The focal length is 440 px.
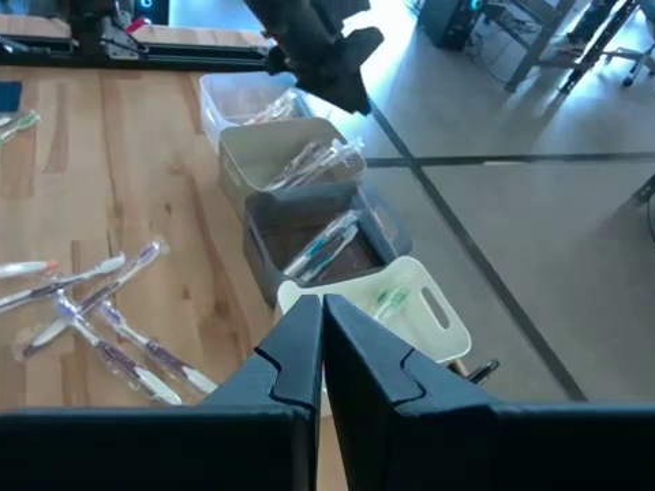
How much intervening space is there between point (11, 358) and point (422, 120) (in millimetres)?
2605

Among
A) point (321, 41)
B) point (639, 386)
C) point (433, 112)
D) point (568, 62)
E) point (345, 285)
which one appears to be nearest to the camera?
point (321, 41)

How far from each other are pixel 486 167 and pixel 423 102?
2.056ft

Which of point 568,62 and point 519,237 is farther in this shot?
point 568,62

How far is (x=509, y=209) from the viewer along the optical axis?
2.350 meters

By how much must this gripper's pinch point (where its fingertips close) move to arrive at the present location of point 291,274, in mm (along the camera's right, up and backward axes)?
(-48, -20, -457)

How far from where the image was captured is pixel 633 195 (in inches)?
109.08

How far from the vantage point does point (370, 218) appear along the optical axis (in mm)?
641

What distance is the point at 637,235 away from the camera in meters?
2.507

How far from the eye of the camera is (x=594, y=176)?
2814 mm

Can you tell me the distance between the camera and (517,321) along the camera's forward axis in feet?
6.044

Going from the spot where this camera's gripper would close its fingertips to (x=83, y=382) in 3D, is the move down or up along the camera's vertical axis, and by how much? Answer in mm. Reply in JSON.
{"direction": "down", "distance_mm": 122}

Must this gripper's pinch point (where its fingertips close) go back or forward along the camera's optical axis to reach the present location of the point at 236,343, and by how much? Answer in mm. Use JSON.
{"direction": "forward", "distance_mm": 398}

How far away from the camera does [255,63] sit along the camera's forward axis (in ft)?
2.969

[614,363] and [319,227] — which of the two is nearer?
[319,227]

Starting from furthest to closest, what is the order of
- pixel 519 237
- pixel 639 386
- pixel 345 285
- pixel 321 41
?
pixel 519 237 > pixel 639 386 > pixel 345 285 > pixel 321 41

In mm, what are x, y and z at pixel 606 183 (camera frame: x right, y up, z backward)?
(1659, 372, -2790)

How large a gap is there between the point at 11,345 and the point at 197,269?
0.217 meters

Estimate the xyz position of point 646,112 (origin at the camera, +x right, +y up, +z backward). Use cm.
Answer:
(250.5, 105.2, -370.3)

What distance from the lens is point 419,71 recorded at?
315.9 centimetres

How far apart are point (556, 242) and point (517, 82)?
1561mm

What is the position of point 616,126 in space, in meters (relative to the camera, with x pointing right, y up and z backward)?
(2.083, 0.867, -3.383)

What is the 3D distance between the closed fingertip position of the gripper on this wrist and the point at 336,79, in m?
0.402

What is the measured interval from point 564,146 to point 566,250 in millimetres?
1043

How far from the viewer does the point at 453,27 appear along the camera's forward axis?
3452mm

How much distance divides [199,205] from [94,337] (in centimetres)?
24.3

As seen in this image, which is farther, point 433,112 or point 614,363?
point 433,112
